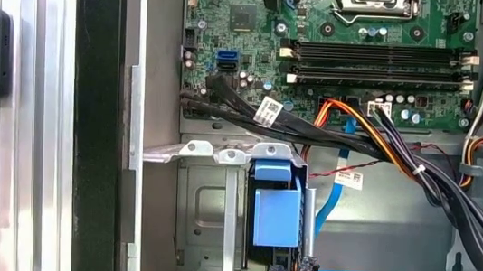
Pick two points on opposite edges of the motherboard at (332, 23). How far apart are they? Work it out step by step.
True span ≈ 24.3 cm
Edges: (185, 22), (475, 25)
Span in pixels = √((475 − 185)² + (25 − 22)²) = 290 px
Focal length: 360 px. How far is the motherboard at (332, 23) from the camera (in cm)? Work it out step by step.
Distance from the camera = focal length × true span ÷ span in pixels = 360 × 24.3 ÷ 290 = 30.2 cm
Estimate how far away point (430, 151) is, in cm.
30.8
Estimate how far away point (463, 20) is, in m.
0.290
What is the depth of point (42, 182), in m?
0.323
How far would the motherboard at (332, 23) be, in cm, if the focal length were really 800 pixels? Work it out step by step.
Distance from the camera = focal length × true span ÷ span in pixels = 800 × 24.3 ÷ 290 = 67.0 cm
